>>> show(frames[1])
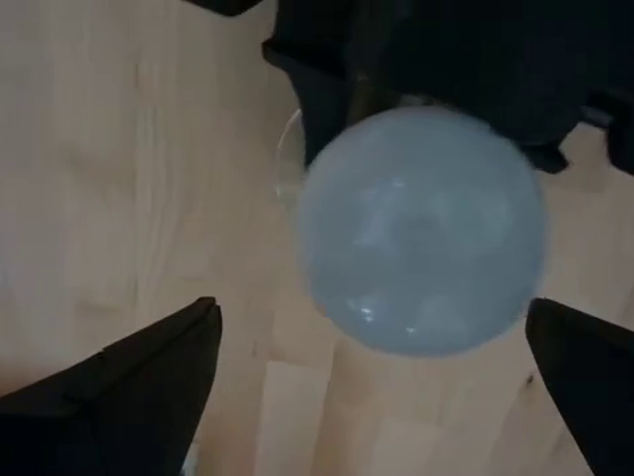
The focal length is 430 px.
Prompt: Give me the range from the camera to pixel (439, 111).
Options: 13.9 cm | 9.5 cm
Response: 9.5 cm

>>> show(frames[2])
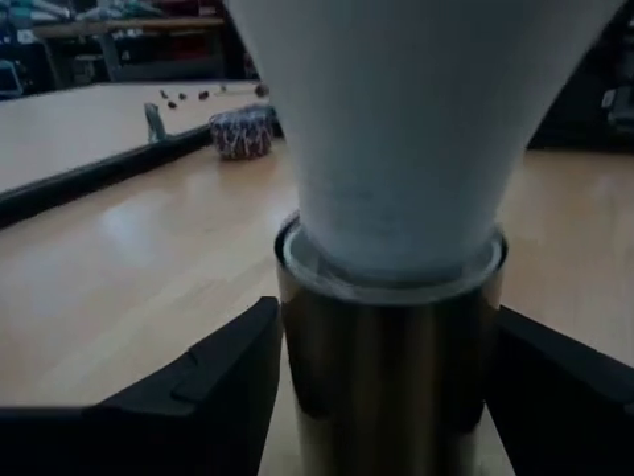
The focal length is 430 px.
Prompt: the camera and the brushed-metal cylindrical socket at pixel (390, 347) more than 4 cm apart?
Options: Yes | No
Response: Yes

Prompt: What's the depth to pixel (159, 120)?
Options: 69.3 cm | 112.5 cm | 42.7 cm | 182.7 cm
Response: 42.7 cm

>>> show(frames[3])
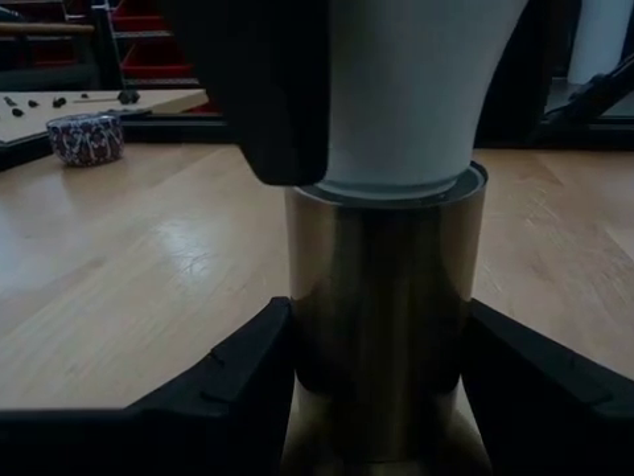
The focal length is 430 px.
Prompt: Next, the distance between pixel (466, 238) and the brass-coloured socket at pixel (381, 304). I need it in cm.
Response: 2.0 cm

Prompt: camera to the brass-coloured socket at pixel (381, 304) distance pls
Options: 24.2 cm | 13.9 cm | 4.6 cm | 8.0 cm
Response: 8.0 cm

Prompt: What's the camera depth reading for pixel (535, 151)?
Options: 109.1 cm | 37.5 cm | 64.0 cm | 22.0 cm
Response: 37.5 cm

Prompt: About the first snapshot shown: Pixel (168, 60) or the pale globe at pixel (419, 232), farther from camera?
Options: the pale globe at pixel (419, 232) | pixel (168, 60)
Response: pixel (168, 60)

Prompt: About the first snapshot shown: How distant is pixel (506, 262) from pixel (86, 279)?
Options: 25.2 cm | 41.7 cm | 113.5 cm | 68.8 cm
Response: 25.2 cm

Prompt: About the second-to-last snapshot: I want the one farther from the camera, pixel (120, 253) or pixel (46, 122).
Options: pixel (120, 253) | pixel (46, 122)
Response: pixel (46, 122)

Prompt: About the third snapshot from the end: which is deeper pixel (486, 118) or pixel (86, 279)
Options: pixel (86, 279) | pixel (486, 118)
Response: pixel (86, 279)

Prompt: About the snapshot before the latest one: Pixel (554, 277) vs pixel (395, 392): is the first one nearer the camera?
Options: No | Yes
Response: No

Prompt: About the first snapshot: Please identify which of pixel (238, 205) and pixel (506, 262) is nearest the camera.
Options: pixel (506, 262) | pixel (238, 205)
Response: pixel (506, 262)

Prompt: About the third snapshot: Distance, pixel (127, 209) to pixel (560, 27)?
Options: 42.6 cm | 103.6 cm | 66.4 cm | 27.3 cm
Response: 27.3 cm

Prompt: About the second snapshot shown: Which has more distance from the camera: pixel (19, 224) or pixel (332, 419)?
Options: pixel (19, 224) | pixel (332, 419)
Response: pixel (19, 224)

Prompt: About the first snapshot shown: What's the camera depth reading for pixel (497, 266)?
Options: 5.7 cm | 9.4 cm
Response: 9.4 cm

